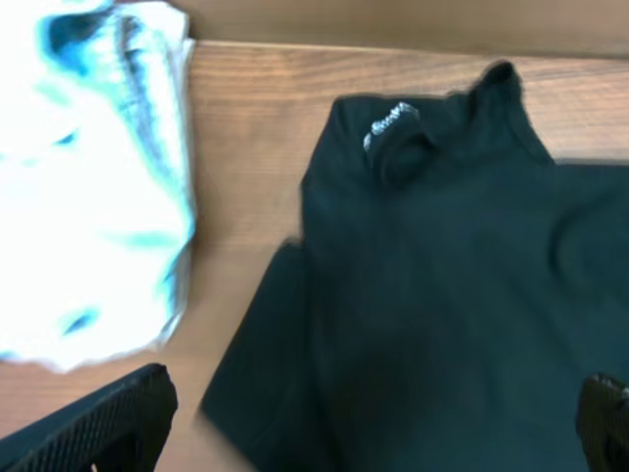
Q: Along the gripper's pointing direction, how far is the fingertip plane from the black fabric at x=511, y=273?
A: 20.3 centimetres
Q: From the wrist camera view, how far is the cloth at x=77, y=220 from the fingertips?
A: 21.8 centimetres
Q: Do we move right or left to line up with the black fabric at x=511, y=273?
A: right
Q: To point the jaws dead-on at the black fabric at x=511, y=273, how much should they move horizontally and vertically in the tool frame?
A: 10.0 centimetres right, 9.1 centimetres down
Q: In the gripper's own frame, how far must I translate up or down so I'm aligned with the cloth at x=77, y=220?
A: 2.2 centimetres down
